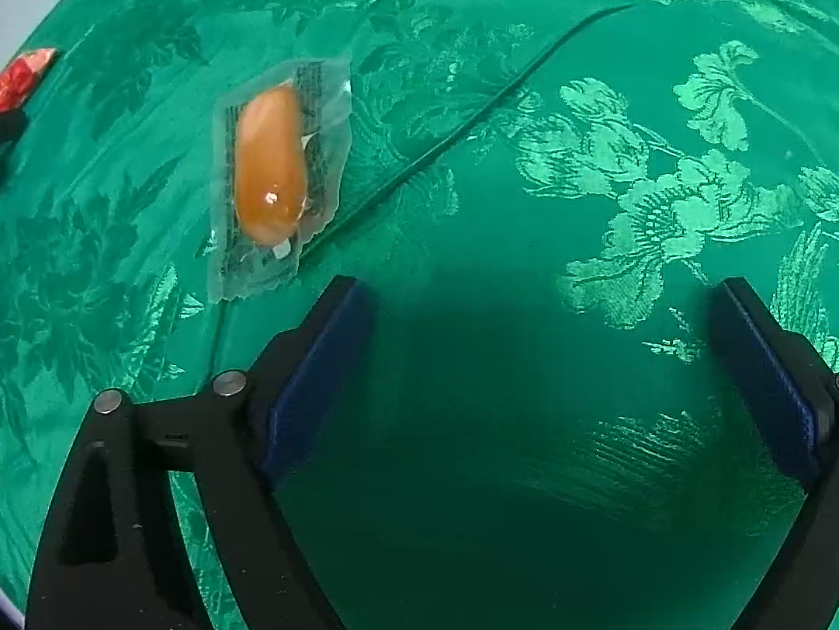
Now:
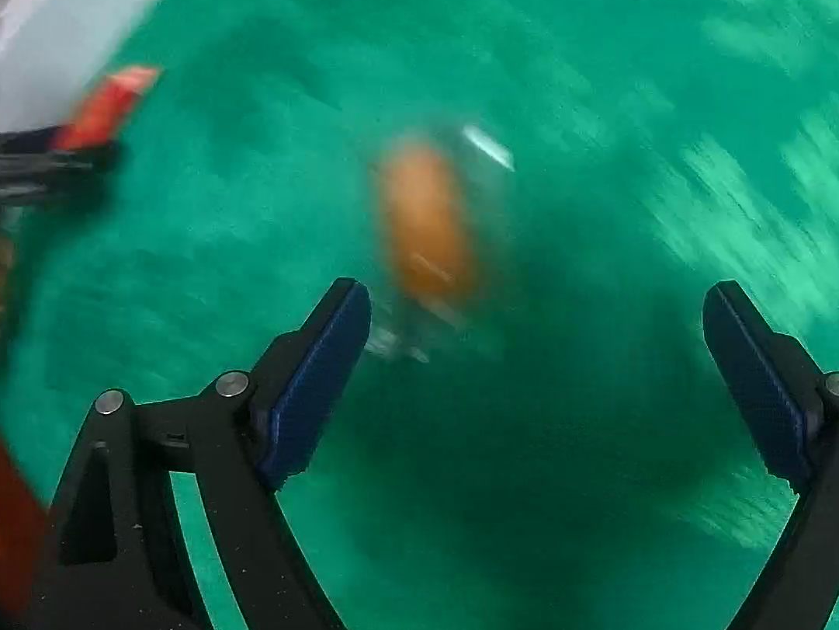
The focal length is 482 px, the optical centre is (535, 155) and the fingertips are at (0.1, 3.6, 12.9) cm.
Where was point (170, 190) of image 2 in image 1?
[77, 164]
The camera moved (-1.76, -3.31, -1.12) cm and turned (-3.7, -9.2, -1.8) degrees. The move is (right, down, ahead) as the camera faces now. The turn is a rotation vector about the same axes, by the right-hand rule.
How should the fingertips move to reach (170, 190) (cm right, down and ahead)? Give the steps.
Match in image 1: (77, 164)
Lens distortion: too large to triangulate
Depth ≈ 19.8 cm
Right of the camera ≈ -19.1 cm
Down from the camera ≈ 1.8 cm
Offset = (right, down, depth) - fingertips = (-19.1, 1.8, 19.8) - (0.1, 3.6, 12.9) = (-19.2, -1.8, 6.9) cm
Would closing now pinch that exact spot? no
